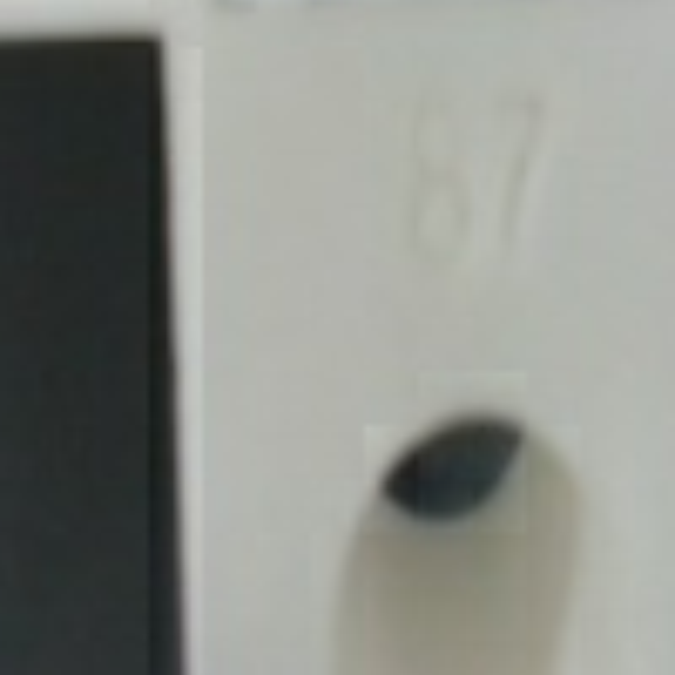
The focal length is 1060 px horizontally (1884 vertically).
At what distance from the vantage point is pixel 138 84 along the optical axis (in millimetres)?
148

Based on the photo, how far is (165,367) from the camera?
154 millimetres

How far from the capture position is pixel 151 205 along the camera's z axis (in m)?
0.150

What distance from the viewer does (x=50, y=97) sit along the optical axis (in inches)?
5.84

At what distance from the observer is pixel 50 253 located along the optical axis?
0.498ft

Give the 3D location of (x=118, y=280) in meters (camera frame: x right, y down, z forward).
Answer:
(-0.031, -0.005, 0.152)

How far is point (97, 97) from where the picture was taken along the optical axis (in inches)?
5.83

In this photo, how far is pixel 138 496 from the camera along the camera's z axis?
157 millimetres

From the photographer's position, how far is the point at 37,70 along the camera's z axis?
0.148 m

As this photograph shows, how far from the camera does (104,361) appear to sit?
15.4 centimetres

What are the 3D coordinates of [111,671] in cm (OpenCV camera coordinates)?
(-3.3, 2.8, 16.1)
